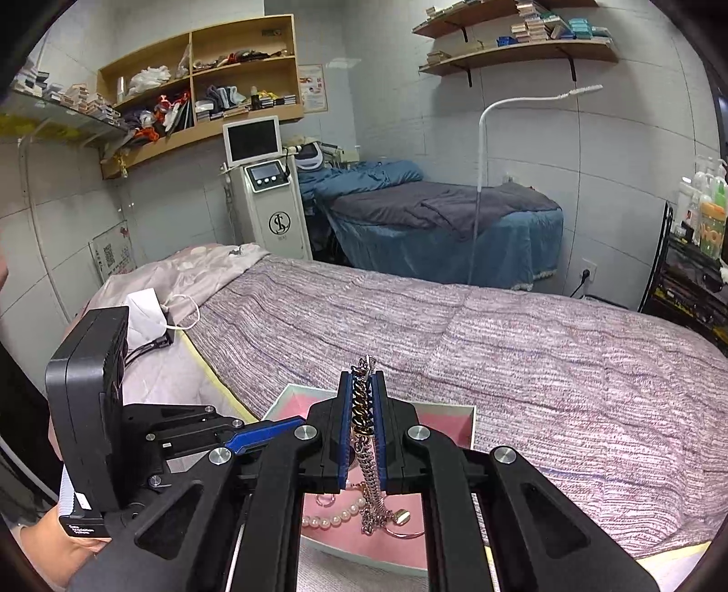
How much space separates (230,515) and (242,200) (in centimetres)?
162.2

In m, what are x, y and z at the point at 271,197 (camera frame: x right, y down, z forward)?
(-0.516, -0.616, 1.425)

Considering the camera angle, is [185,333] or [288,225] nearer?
[185,333]

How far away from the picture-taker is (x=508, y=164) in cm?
123.1

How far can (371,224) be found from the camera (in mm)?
1341

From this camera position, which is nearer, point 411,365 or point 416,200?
point 411,365

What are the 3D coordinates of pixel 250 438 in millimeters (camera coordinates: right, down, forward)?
(-70, 82, 151)

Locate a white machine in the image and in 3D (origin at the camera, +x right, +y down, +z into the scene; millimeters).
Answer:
[268, 204], at (-533, -574, 1430)

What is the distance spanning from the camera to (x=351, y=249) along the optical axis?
63.74 inches

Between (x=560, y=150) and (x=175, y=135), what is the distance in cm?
211.5

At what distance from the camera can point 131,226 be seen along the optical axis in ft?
4.54

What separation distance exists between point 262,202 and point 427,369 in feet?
4.62

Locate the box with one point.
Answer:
[456,419]

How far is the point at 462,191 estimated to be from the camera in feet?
3.05

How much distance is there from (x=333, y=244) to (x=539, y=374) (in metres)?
1.82

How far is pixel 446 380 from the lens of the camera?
31.6cm

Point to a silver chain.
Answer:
[362,410]

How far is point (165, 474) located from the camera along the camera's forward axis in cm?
9.7

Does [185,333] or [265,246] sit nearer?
[185,333]

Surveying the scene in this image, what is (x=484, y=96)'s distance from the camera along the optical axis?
113.1 centimetres

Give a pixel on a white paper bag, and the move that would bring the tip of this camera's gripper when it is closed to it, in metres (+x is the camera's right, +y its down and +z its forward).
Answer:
(142, 314), offset (-0.406, -0.022, 0.265)

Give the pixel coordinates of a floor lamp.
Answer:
(481,155)
